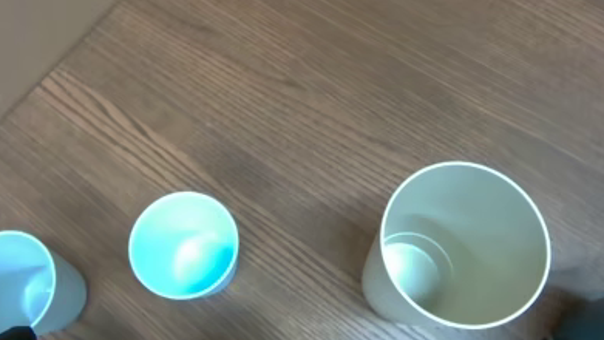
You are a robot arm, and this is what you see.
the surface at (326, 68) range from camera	0.496 meters
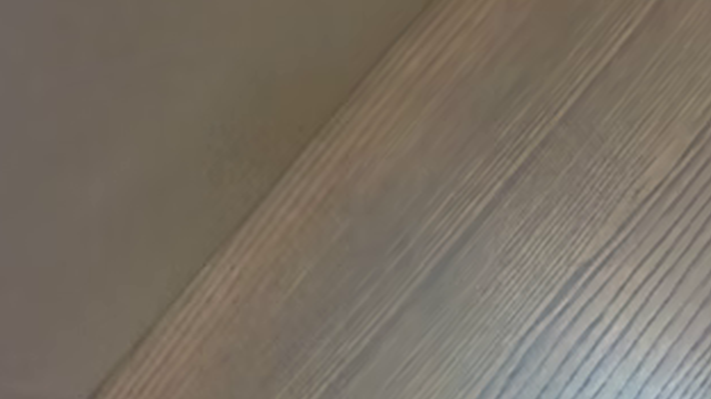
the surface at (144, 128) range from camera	0.536 meters
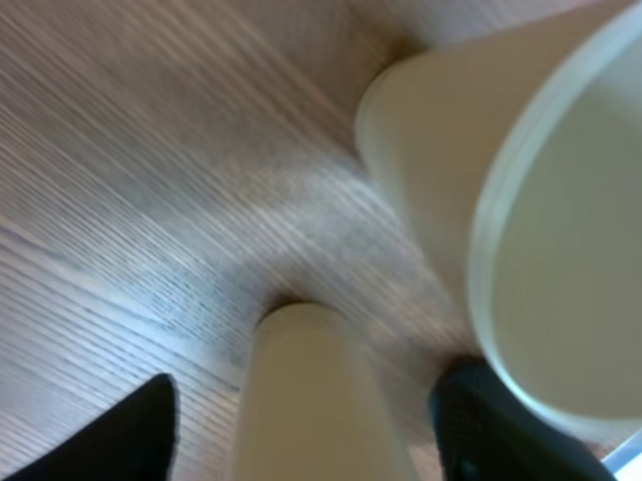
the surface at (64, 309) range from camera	0.250 meters
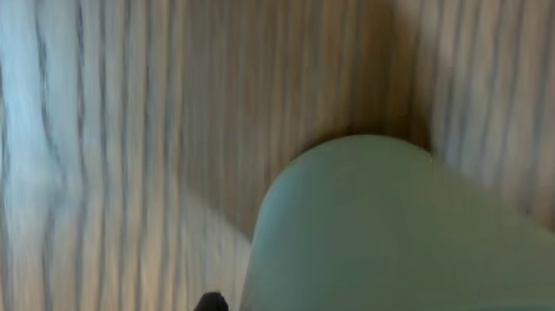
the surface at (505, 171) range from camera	0.144 meters
